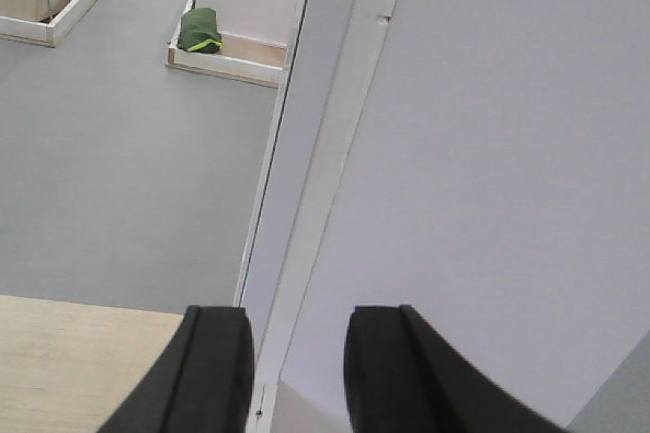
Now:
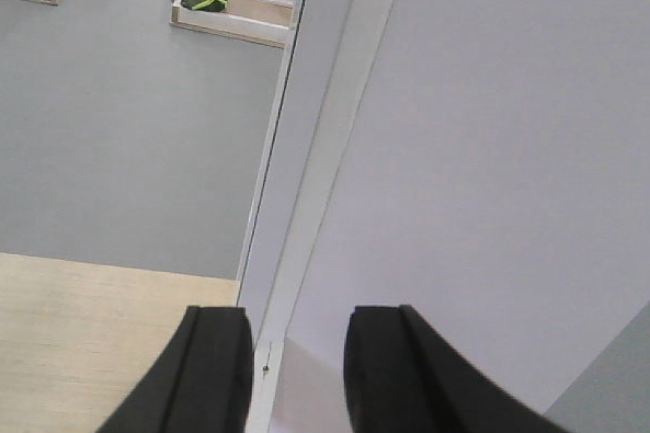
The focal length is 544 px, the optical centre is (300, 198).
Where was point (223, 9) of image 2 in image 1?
[218, 51]
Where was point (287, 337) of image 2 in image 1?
[281, 379]
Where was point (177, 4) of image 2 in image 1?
[173, 46]
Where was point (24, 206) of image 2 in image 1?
[17, 246]
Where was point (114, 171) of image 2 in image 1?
[108, 210]
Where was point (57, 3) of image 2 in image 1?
[55, 46]
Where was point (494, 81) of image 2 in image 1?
[480, 127]
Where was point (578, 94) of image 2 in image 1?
[561, 139]
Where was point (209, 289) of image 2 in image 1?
hidden
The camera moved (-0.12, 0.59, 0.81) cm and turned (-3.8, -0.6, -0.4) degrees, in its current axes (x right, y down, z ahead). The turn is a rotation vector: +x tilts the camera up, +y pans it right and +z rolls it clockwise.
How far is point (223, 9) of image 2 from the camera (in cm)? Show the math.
Match in image 1: (218, 51)
Lens distortion: small
Corrected for the turn = (218, 51) rotated by (3.8, 0.6, 0.4) degrees = (223, 11)
Shift in y = 11 − 9 = 2 px, too small to triangulate
Depth ≈ 258.9 cm
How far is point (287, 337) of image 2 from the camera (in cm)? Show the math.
Match in image 1: (281, 379)
Lens distortion: small
Corrected for the turn = (281, 379) rotated by (3.8, 0.6, 0.4) degrees = (286, 340)
Shift in y = 340 − 337 = 3 px, too small to triangulate
Depth ≈ 64.4 cm
